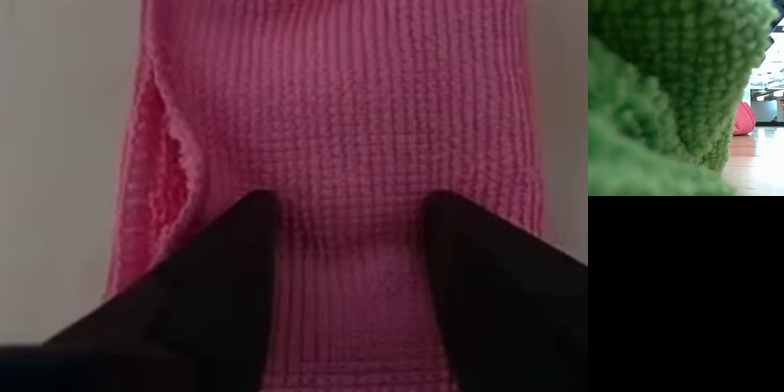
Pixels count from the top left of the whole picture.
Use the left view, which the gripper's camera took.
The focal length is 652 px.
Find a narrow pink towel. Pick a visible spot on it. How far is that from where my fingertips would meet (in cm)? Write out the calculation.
Where the fingertips would meet: pixel (364, 228), depth ≈ 11.0 cm
Narrow pink towel: pixel (350, 89), depth ≈ 11.9 cm
Ahead = object depth - fingertip depth = 11.9 - 11.0 = 0.9 cm
Right of the fingertips ≈ -0.2 cm
Down from the fingertips ≈ -2.4 cm
Total distance = sqrt(ahead^2 + right^2 + down^2) = sqrt(0.9^2 + (-0.2)^2 + (-2.4)^2) = 2.6 cm
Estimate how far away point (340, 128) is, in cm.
11.8
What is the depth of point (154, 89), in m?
0.123
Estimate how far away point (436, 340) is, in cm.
11.0
